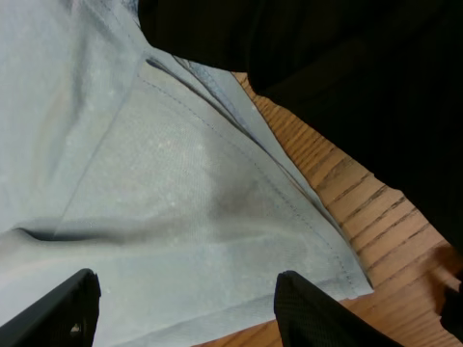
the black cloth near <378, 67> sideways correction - Right 8 centimetres
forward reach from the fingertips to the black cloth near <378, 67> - 6 centimetres
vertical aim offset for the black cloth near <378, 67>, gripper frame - Up 6 centimetres
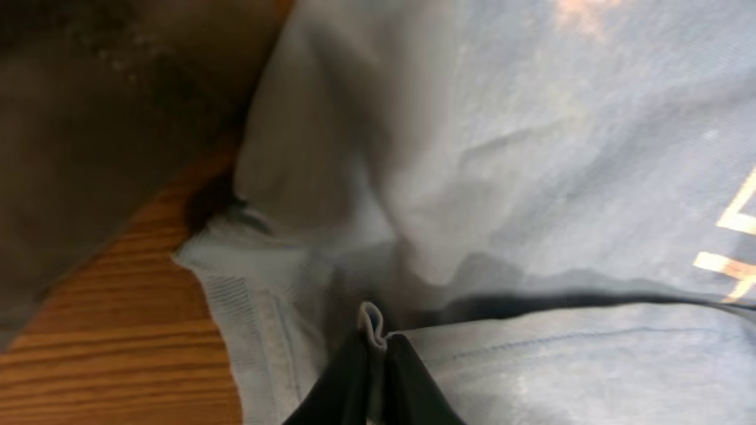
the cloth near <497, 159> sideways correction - Right 4 centimetres
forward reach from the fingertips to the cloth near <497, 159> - 4 centimetres
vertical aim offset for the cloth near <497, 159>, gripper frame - Up 4 centimetres
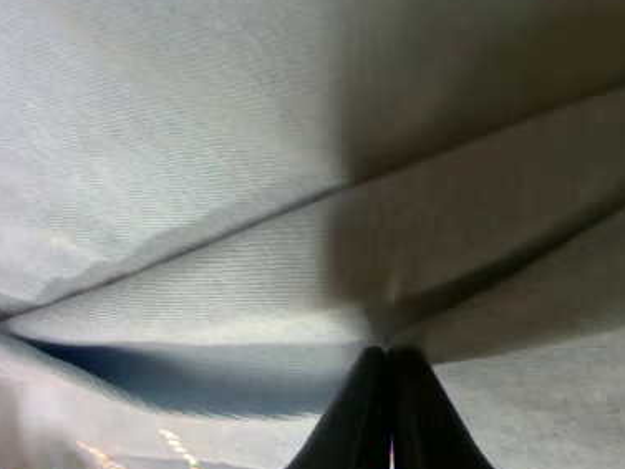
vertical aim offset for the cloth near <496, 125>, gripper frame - Up 5 centimetres
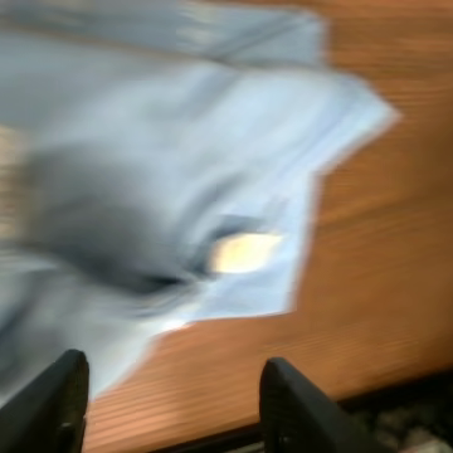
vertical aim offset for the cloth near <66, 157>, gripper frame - Up 1 centimetre
